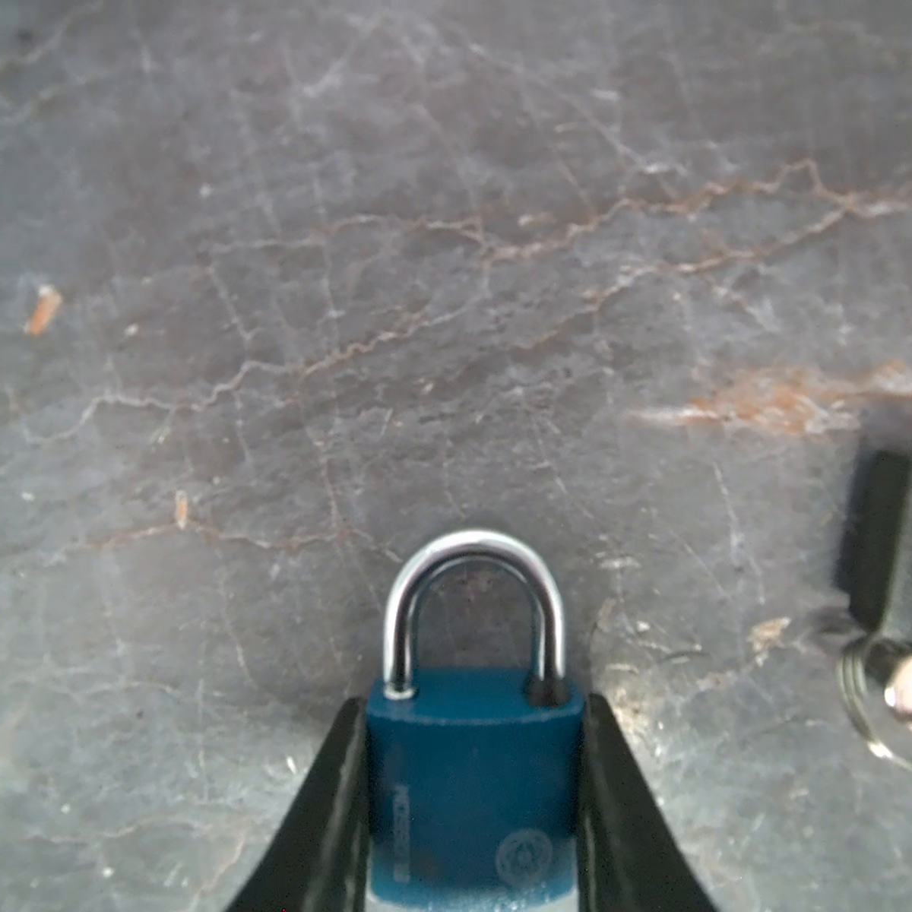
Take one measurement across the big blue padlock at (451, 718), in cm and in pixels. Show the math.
True size ≈ 3.4 cm
Endpoints: (367, 718), (581, 718)
Size in the image = 581 − 367 = 214 px
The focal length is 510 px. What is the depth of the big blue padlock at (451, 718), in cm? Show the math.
Distance = focal length × true size / size in the image = 510 × 3.4 / 214 = 8.1 cm
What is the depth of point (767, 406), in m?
0.089
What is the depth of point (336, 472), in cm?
9.2
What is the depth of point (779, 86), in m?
0.082
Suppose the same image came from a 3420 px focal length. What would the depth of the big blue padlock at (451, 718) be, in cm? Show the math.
Distance = focal length × true size / size in the image = 3420 × 3.4 / 214 = 54.3 cm
